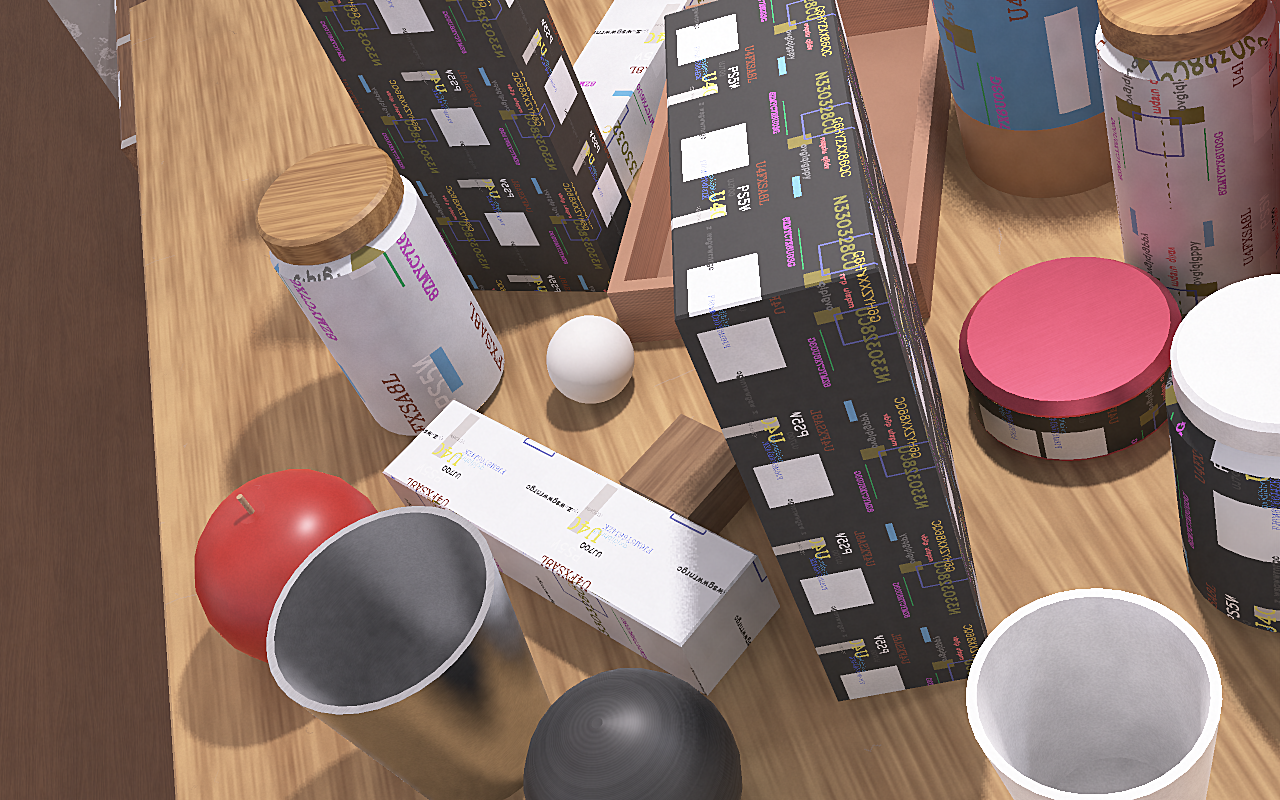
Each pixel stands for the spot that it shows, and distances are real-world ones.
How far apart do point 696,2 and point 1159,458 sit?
1.289ft

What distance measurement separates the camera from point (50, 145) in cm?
258.0

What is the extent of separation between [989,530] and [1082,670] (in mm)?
113

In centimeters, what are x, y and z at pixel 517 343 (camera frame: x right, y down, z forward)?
(-6.0, -2.7, 75.9)

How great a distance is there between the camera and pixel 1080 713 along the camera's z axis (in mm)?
505

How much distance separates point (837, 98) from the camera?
0.471 m

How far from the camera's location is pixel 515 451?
25.92 inches

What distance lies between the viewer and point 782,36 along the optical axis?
1.643 ft

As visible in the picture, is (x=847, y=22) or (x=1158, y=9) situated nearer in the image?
(x=1158, y=9)

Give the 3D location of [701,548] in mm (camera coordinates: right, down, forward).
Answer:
(23, 56, 592)

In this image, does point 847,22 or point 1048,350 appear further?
point 847,22

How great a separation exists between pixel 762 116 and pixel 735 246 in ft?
0.187

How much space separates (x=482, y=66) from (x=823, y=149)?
0.256 m

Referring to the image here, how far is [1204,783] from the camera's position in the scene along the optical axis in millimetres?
451

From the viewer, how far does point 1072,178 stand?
2.294ft

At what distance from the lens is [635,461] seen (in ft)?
2.239

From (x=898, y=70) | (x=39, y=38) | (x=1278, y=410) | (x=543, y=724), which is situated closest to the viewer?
(x=1278, y=410)

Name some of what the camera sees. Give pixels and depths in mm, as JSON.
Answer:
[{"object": "block", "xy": [690, 475], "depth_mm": 636}, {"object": "box", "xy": [592, 545], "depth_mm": 610}]
